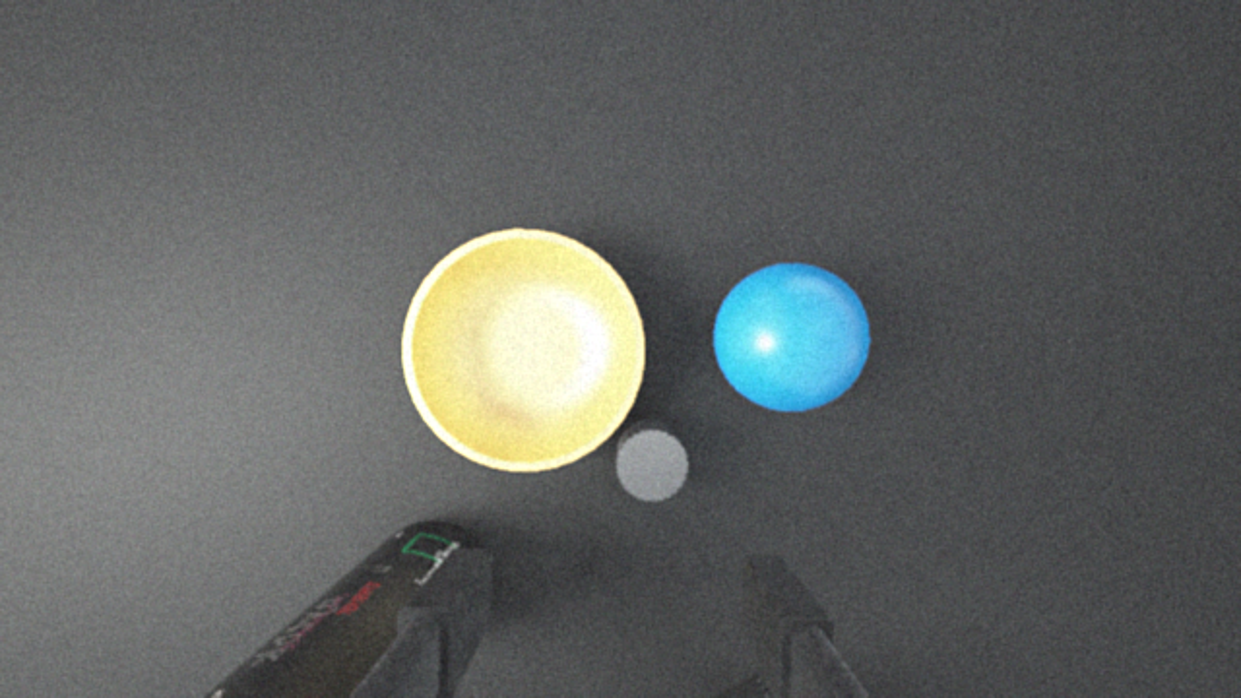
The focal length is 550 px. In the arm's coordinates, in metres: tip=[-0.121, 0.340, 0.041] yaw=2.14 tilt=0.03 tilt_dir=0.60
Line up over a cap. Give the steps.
Cap: pixel (650, 460)
Spot straight below the gripper: (618, 493)
Gap right in the picture ≈ 0.013 m
Gap up in the picture ≈ 0.022 m
Picture right, in the arm's axes = (cos(yaw), sin(yaw)) = (cos(2.14), sin(2.14)) = (-0.539, 0.842)
Picture up, in the arm's axes = (-sin(yaw), cos(yaw)) = (-0.842, -0.539)
Move = gap right × picture right + gap up × picture up = 0.013 × (-0.539, 0.842) + 0.022 × (-0.842, -0.539) = (-0.026, -0.001) m
Target = tip + move = (-0.121, 0.340) + (-0.026, -0.001) = (-0.147, 0.339) m
Distance to move = √((-0.026)² + (-0.001)²) = 0.026 m
Lined up before moving (within 0.02 m)? 0.026 ≥ 0.02, so no
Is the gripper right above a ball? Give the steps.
Ball: pixel (792, 336)
Spot straight below the gripper: (618, 493)
Gap right in the picture ≈ 0.057 m
Gap up in the picture ≈ 0.070 m
Picture right, in the arm's axes = (cos(yaw), sin(yaw)) = (cos(2.14), sin(2.14)) = (-0.539, 0.842)
Picture up, in the arm's axes = (-sin(yaw), cos(yaw)) = (-0.842, -0.539)
Move = gap right × picture right + gap up × picture up = 0.057 × (-0.539, 0.842) + 0.070 × (-0.842, -0.539) = (-0.090, 0.010) m
Target = tip + move = (-0.121, 0.340) + (-0.090, 0.010) = (-0.211, 0.350) m
Distance to move = √((-0.090)² + 0.010²) = 0.091 m
Lined up (within 0.02 m)? 0.091 ≥ 0.02, so no
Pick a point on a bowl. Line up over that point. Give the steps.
Bowl: pixel (524, 349)
Spot straight below the gripper: (618, 493)
Gap right in the picture ≈ -0.041 m
Gap up in the picture ≈ 0.063 m
Picture right, in the arm's axes = (cos(yaw), sin(yaw)) = (cos(2.14), sin(2.14)) = (-0.539, 0.842)
Picture up, in the arm's axes = (-sin(yaw), cos(yaw)) = (-0.842, -0.539)
Move = gap right × picture right + gap up × picture up = -0.041 × (-0.539, 0.842) + 0.063 × (-0.842, -0.539) = (-0.031, -0.068) m
Target = tip + move = (-0.121, 0.340) + (-0.031, -0.068) = (-0.152, 0.272) m
Distance to move = √((-0.031)² + (-0.068)²) = 0.075 m
Lined up before moving (within 0.02 m)? 0.075 ≥ 0.02, so no
